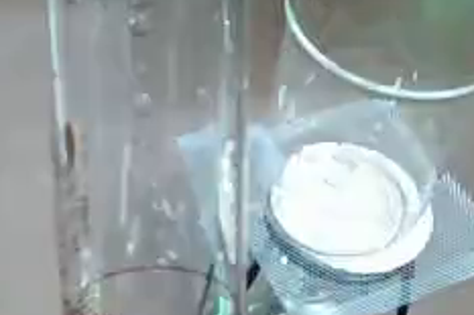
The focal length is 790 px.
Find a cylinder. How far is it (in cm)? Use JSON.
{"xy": [145, 7], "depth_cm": 11.1}
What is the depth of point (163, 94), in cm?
11.5
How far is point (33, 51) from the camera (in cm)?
65.0
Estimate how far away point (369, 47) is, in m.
0.363
